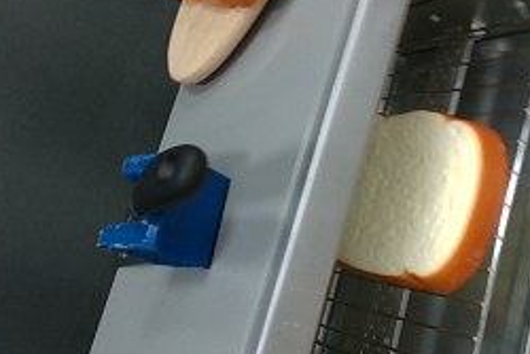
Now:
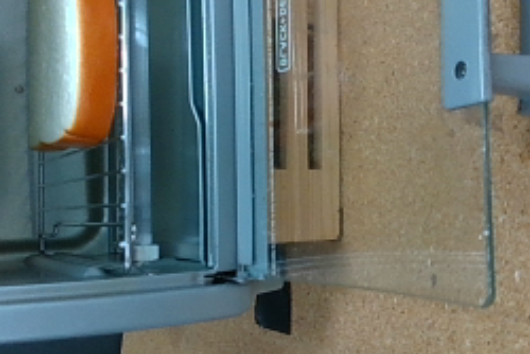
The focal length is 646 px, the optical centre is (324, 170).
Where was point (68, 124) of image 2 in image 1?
[422, 269]
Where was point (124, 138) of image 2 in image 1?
[483, 306]
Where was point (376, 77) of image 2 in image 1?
out of view
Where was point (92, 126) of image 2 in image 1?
[449, 281]
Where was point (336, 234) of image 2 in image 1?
out of view
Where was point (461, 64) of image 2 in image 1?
out of view
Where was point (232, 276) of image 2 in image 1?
out of view
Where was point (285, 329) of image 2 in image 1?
out of view
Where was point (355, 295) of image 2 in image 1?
out of view
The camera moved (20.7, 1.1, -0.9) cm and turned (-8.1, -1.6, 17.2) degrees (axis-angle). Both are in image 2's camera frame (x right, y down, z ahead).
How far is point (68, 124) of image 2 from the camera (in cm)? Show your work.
In image 1: (422, 269)
Lens distortion: small
Without the rotation = (422, 269) rotated by (8.1, 1.6, -17.2) degrees = (451, 143)
Parallax in x = 451 - 68 = 383 px
Pixels from centre = 451 - 324 = 127 px
Depth = (focal length * move right - pixels from centre * move ahead) / parallax = (646 * 20.7 - 127 * (-0.9)) / 383 = (13372.2 - (-114.3)) / 383 = 13486.5 / 383 = 35.2 cm
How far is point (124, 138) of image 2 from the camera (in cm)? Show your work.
In image 1: (483, 306)
Lens distortion: small
Without the rotation = (483, 306) rotated by (8.1, 1.6, -17.2) degrees = (519, 160)
Parallax in x = 519 - 124 = 395 px
Pixels from centre = 519 - 324 = 195 px
Depth = (focal length * move right - pixels from centre * move ahead) / parallax = (646 * 20.7 - 195 * (-0.9)) / 395 = (13372.2 - (-175.5)) / 395 = 13547.7 / 395 = 34.3 cm
